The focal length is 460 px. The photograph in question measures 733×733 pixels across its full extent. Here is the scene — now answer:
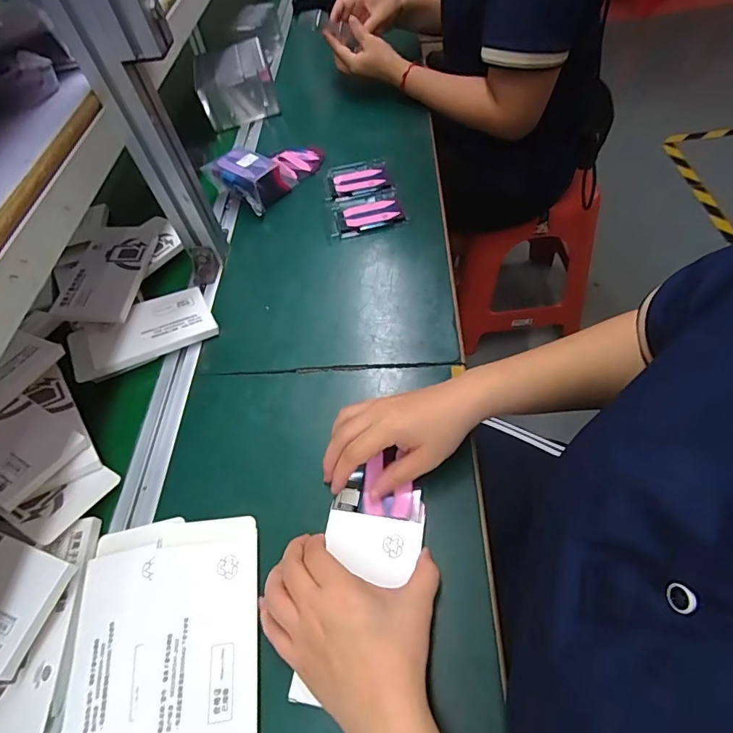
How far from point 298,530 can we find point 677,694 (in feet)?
0.929

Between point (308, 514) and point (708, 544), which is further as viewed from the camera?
point (308, 514)

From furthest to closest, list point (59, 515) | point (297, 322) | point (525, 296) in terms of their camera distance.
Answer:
point (525, 296)
point (297, 322)
point (59, 515)

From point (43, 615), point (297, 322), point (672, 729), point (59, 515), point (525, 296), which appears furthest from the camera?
point (525, 296)

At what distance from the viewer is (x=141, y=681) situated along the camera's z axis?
33.8 centimetres

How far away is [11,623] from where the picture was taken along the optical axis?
345 millimetres

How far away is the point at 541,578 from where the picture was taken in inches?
11.35

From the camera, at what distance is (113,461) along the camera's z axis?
456mm

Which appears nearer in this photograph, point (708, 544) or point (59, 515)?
point (708, 544)

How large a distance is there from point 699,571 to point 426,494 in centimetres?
23.1

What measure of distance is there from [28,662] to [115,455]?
6.87 inches

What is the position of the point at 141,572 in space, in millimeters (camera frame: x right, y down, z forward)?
(-188, 171, 382)

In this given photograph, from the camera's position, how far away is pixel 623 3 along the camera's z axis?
2136 millimetres

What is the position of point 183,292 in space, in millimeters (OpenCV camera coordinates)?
(-228, -92, 565)

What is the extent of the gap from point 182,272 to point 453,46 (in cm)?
67.1

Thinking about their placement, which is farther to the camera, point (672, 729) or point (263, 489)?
point (263, 489)

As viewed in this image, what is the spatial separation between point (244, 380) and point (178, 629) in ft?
0.780

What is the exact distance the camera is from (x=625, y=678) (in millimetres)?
201

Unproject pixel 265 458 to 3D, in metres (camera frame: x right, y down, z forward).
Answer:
(-0.098, 0.089, 0.445)

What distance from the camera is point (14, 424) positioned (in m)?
0.435

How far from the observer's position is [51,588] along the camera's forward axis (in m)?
0.360

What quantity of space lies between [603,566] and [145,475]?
1.316ft

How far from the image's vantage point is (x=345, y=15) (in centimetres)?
78.3
